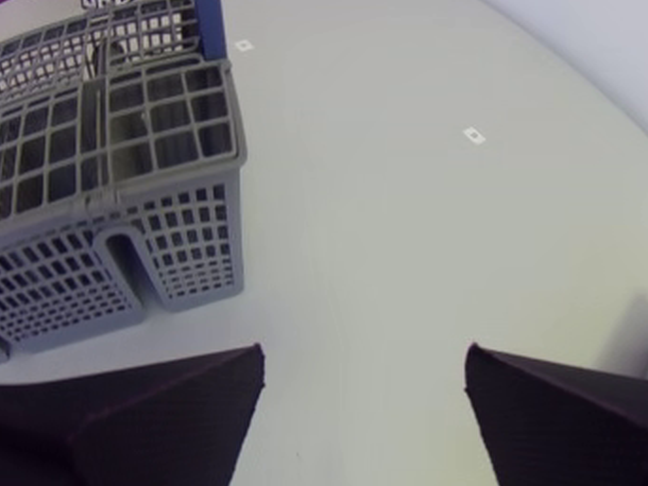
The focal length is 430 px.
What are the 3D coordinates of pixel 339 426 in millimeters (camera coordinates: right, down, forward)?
(7, 100, 220)

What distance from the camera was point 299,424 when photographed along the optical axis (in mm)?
218

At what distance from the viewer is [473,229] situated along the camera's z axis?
0.301 m

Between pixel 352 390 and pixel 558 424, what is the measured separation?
0.178m

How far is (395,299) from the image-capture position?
0.264m

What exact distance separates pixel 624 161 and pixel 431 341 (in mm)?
326

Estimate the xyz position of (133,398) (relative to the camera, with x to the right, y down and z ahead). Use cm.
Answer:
(-2.9, 2.3, 5.7)

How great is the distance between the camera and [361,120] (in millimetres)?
345

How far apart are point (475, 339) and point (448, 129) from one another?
0.190 metres

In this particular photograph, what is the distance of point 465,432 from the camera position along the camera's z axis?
0.224 metres

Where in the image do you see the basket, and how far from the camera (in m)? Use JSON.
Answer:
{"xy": [31, 152], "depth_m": 0.148}

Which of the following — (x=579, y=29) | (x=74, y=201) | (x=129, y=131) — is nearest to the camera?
(x=74, y=201)

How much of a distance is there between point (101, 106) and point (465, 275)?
0.240m

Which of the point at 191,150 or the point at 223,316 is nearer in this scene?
the point at 191,150

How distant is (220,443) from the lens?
0.085m

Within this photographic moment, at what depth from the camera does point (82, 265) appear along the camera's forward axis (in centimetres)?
16.8

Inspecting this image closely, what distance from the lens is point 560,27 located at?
0.470 m

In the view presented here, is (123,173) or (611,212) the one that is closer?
(123,173)
